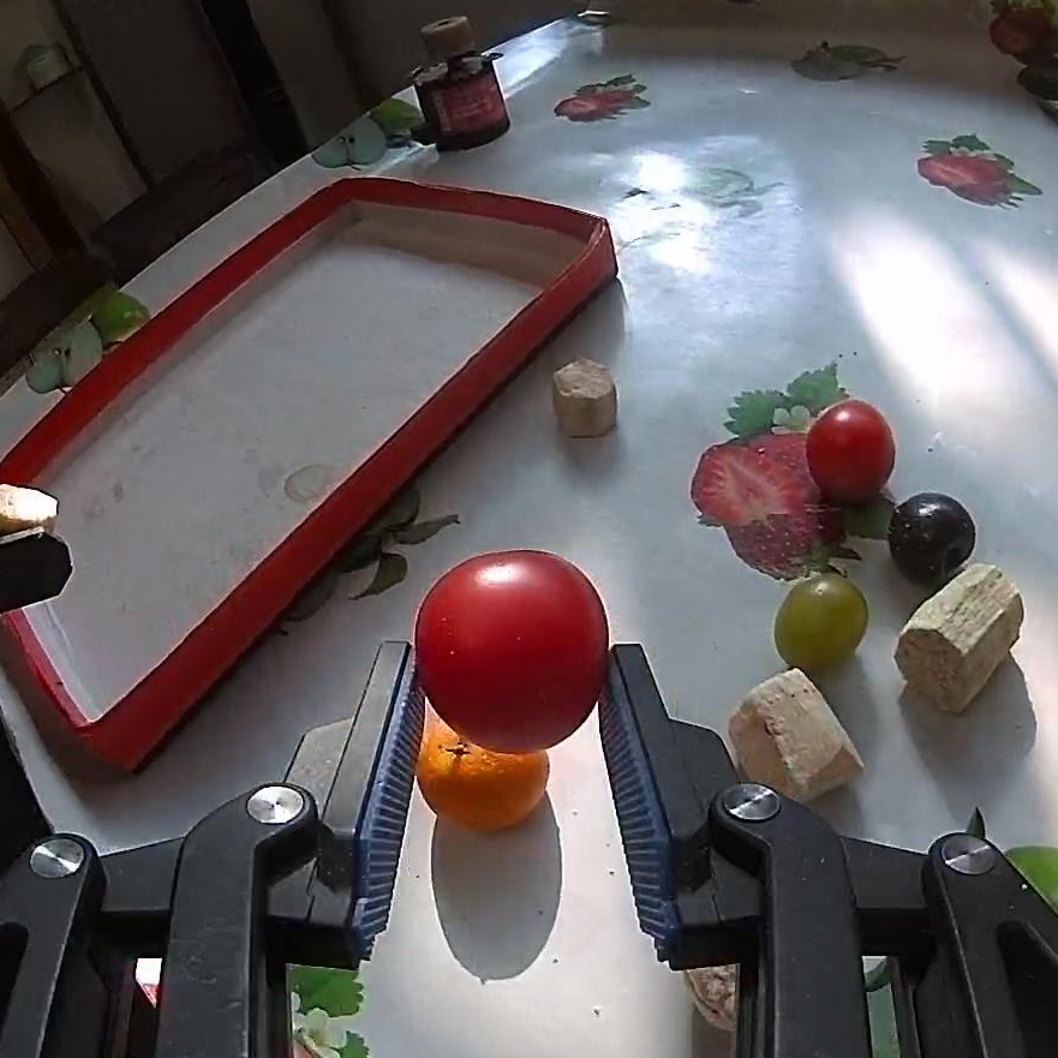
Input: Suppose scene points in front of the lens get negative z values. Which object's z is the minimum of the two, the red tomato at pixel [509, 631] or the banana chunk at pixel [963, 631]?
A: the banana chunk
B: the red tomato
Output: A
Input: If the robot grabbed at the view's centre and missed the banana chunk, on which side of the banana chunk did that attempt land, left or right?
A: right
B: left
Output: B
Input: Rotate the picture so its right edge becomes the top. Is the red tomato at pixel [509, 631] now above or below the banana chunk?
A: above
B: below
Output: B
